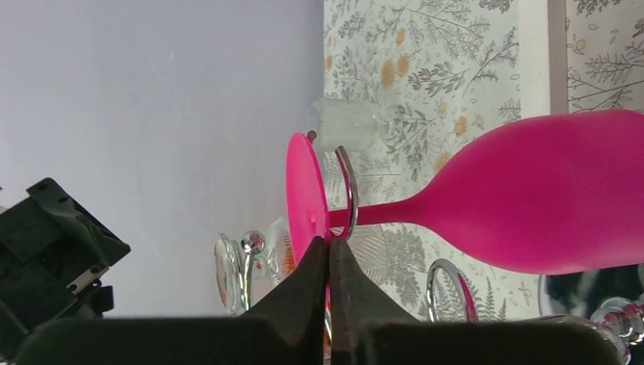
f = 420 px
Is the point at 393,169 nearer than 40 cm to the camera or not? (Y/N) N.
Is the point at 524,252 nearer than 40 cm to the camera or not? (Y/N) Y.
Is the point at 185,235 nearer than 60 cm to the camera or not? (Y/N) N.
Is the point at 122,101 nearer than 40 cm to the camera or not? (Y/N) N.
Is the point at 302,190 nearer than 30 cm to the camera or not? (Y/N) Y.
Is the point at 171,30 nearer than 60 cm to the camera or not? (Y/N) N.
